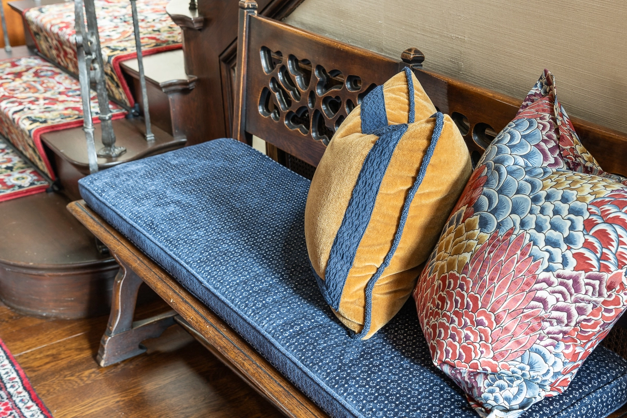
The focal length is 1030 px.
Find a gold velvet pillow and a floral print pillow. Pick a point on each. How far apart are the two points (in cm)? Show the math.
Gold velvet pillow: pixel (382, 202), depth ≈ 165.8 cm
Floral print pillow: pixel (541, 260), depth ≈ 146.4 cm
Offset in the image plane ≈ 24.6 cm
Depth offset = 165.8 − 146.4 = 19.4 cm
Distance = √(offset in the image plane² + depth offset²) = √(24.6² + 19.4²) = 31.3 cm
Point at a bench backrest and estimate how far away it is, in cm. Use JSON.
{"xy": [341, 75], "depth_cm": 219.9}
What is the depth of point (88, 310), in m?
2.587
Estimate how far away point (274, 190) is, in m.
2.193
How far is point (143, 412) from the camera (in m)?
2.213
